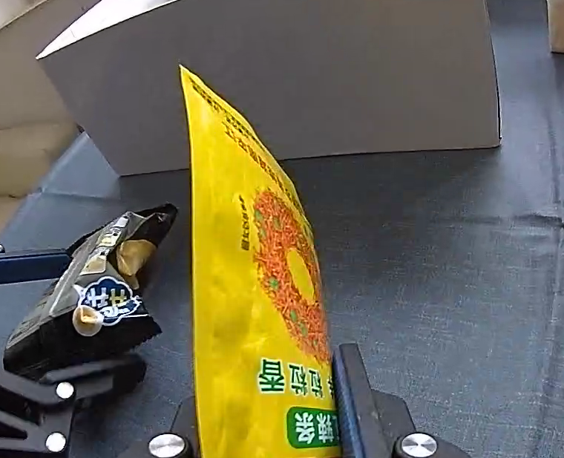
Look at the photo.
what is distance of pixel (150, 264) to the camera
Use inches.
10.6
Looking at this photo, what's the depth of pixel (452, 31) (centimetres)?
18.9
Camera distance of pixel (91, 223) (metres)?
0.326
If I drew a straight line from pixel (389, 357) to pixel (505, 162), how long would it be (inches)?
5.0
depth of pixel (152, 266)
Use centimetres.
26.8
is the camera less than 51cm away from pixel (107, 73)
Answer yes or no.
Yes.
